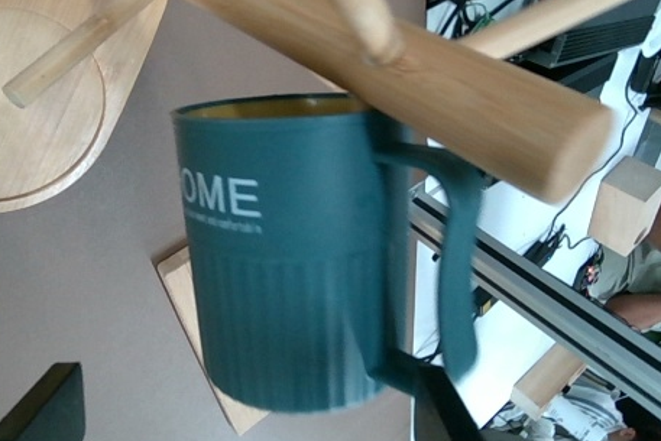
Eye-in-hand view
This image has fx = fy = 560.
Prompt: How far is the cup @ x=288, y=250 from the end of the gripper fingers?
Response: 0.045 metres, roughly.

